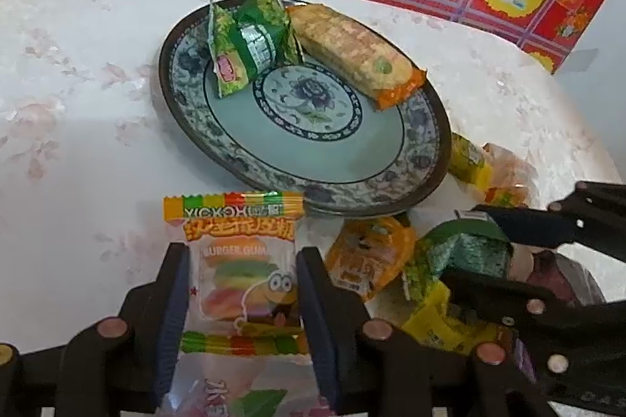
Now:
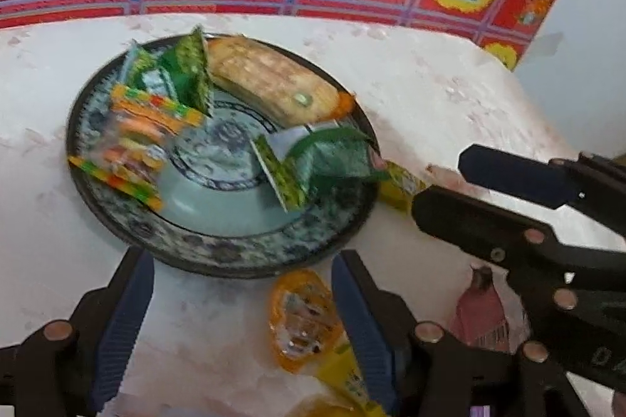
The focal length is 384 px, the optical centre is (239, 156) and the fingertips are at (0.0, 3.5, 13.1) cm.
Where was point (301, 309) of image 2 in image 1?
[387, 253]
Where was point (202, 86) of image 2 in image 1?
[291, 41]
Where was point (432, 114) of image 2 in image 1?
[486, 102]
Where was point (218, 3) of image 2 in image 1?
out of view
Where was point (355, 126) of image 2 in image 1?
[425, 98]
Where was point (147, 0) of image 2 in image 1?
out of view
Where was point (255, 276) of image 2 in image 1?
[346, 218]
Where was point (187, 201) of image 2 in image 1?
[276, 145]
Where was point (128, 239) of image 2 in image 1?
[225, 171]
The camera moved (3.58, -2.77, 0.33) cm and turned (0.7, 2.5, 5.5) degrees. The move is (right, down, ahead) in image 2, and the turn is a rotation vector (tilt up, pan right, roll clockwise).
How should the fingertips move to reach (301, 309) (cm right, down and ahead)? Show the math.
Match in image 1: (387, 253)
Lens distortion: too large to triangulate
Estimated depth ≈ 15.1 cm
Right of the camera ≈ 2.6 cm
Down from the camera ≈ 6.5 cm
From the fingertips = (right, down, depth) - fingertips = (2.6, 6.5, 15.1) - (0.0, 3.5, 13.1) = (2.6, 3.0, 2.0) cm
Would closing now pinch that exact spot? no
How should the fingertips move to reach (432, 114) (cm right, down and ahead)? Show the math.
Match in image 1: (486, 102)
Lens distortion: too large to triangulate
Estimated depth ≈ 27.7 cm
Right of the camera ≈ 15.4 cm
Down from the camera ≈ -3.3 cm
From the fingertips = (right, down, depth) - fingertips = (15.4, -3.3, 27.7) - (0.0, 3.5, 13.1) = (15.4, -6.8, 14.6) cm
Would closing now pinch that exact spot? no
